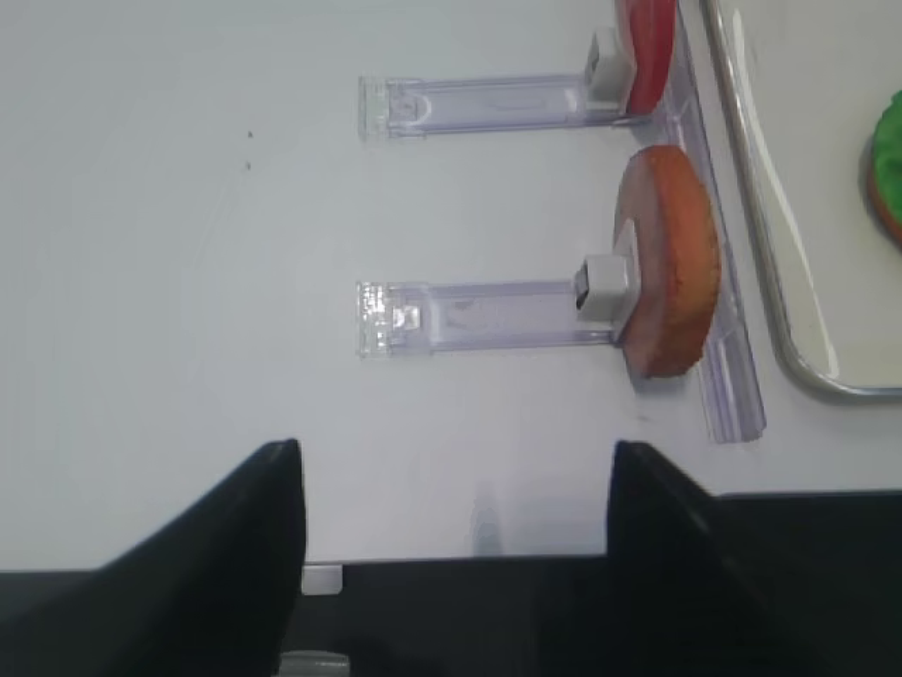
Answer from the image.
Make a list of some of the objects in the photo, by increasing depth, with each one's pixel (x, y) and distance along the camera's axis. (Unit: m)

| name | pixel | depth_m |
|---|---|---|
| brown toy patty | [660, 191] | 0.260 |
| white tray | [806, 83] | 0.387 |

